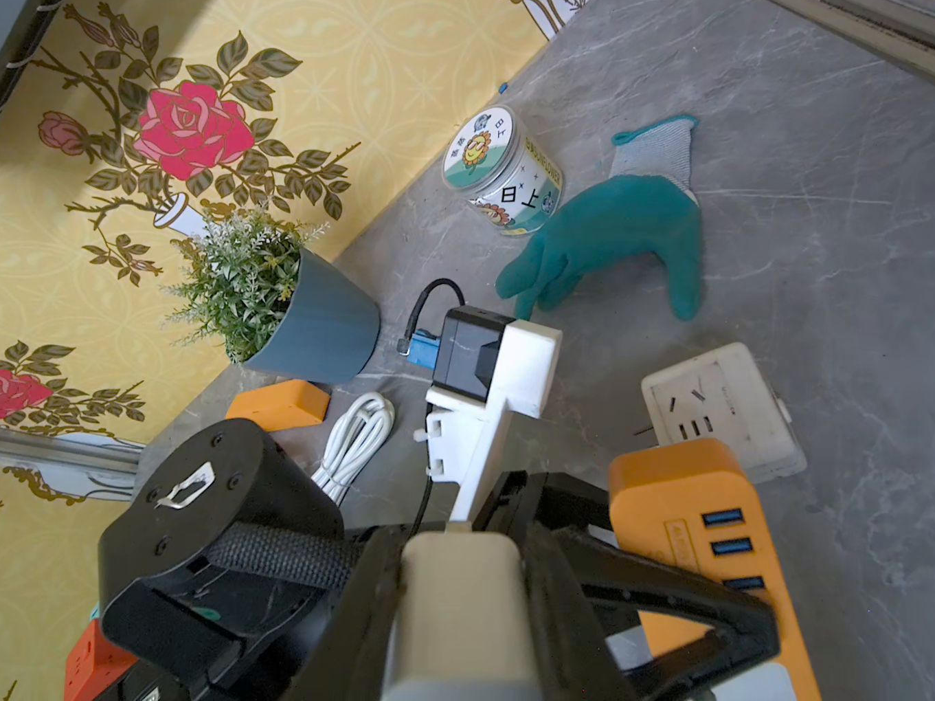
If you subtract the horizontal image position of the strip at <686, 505> from that of the beige plug at <464, 620>, measured from the left edge, is the result positive? no
If a divider were set up midway between the green glove at <613, 233> and the beige plug at <464, 620>, which compartment would the green glove at <613, 233> end up in, from the camera's view: left or right? right
If the gripper moved right, as seen from its wrist camera, would that carry it toward the strip at <686, 505>? yes
Drag the white socket block at <721, 418> horizontally toward the nearest side edge of the frame. Which of its sides is at the back, left or right? left
